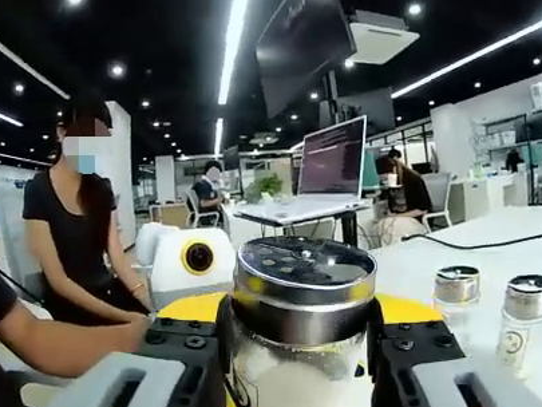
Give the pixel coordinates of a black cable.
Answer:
[518, 240]

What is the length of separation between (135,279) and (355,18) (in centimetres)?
290.9

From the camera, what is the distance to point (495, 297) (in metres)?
0.28

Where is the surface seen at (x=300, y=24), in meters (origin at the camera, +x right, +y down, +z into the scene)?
(0.079, -0.537, 0.727)

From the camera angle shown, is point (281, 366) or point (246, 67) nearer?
point (281, 366)

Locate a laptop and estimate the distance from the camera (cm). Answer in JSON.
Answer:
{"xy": [327, 170], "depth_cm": 86.3}

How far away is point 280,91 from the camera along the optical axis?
3.165ft

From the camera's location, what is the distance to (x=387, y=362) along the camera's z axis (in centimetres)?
6.5

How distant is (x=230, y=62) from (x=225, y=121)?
271.5 centimetres

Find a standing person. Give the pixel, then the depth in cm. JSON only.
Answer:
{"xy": [75, 236], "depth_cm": 70.5}

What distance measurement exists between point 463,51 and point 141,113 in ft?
20.41

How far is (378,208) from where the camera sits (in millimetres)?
2230

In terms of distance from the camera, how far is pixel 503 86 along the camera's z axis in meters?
3.61

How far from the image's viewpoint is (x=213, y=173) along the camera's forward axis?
12.133ft

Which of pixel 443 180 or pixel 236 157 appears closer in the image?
pixel 443 180

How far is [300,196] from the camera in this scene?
1006 millimetres

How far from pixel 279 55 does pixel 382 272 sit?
798 millimetres

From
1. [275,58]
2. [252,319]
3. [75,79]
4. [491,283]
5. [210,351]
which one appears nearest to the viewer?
[210,351]

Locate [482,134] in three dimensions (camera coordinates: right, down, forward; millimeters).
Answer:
(4030, -1220, 4183)

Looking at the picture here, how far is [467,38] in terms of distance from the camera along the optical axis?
284.7 centimetres
